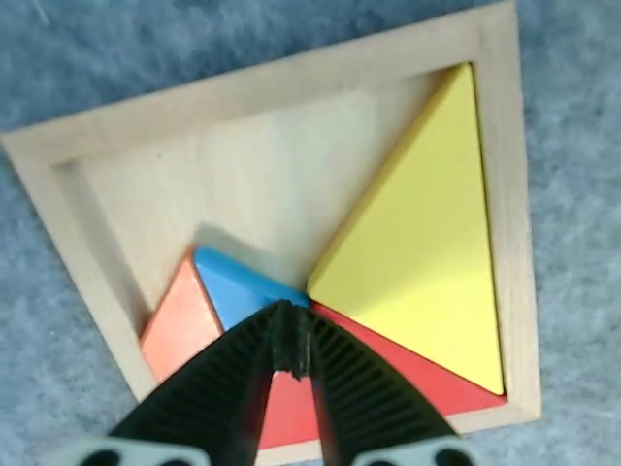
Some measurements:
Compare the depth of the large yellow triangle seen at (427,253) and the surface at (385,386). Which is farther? The large yellow triangle seen at (427,253), it's more distant.
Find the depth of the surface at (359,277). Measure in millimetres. Around 115 millimetres.
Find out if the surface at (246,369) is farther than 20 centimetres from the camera No
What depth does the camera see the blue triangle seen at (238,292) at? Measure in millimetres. 117 millimetres or so.
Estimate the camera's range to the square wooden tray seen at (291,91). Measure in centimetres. Close to 9.9 centimetres.
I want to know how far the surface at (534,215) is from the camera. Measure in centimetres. 11.9 centimetres or so.
